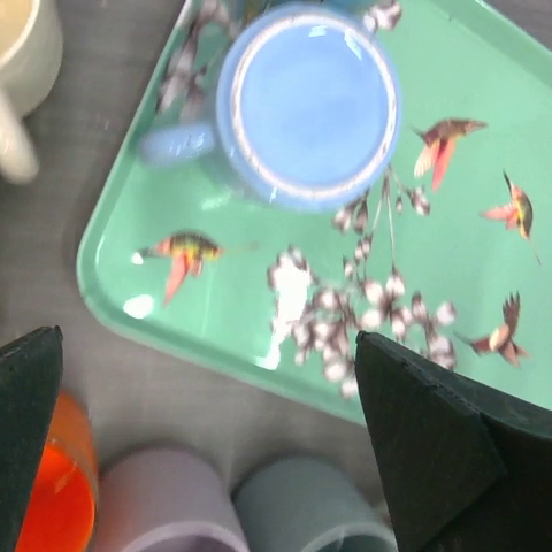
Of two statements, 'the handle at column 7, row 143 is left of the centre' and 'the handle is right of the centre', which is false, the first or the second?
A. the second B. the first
A.
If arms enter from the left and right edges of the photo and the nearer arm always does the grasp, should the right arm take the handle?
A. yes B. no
B.
